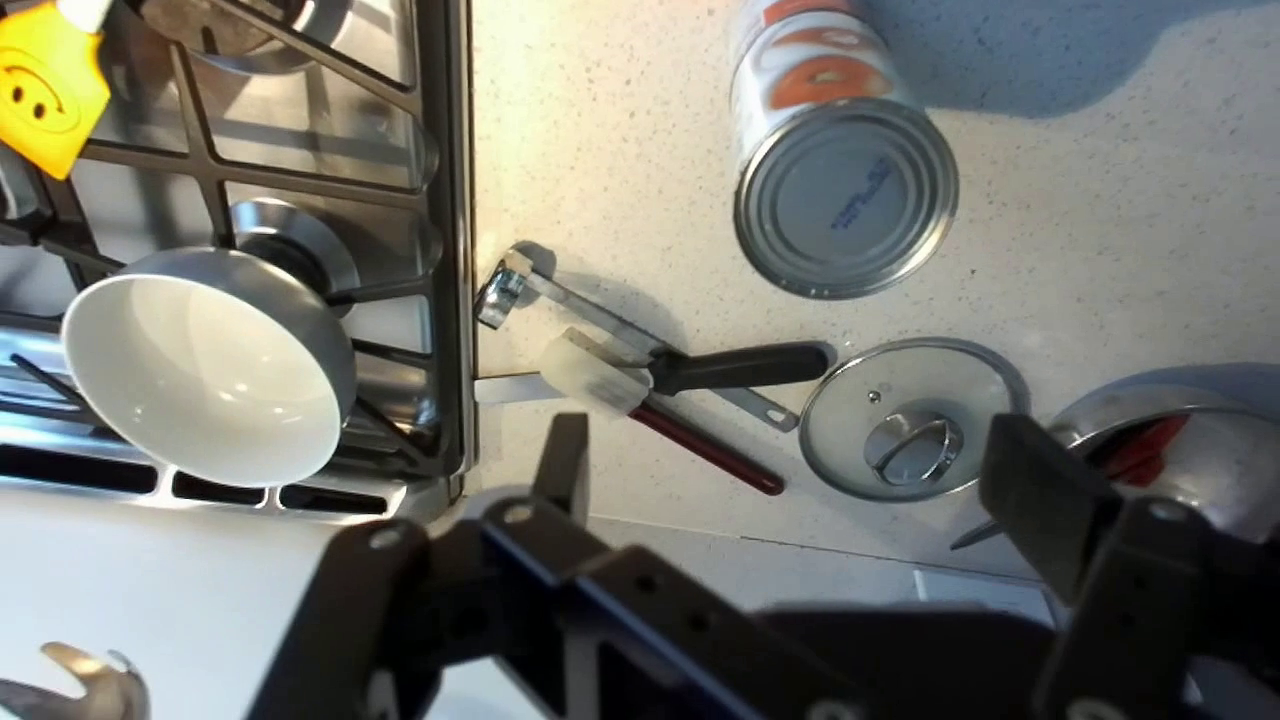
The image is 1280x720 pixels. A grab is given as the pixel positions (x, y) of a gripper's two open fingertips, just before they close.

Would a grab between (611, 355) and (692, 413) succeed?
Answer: No

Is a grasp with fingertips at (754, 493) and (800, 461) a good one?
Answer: No

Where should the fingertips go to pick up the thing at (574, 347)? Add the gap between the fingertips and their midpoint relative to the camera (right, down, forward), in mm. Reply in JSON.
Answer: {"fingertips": [[646, 435], [686, 396]], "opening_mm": 57, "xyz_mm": [18, 45, 608]}

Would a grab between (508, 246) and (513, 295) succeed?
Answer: No

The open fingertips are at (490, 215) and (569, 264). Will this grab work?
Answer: No

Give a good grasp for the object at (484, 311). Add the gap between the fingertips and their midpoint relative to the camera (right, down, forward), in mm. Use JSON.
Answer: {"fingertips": [[478, 264], [534, 293]], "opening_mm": 43, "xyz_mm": [-96, -58, 514]}

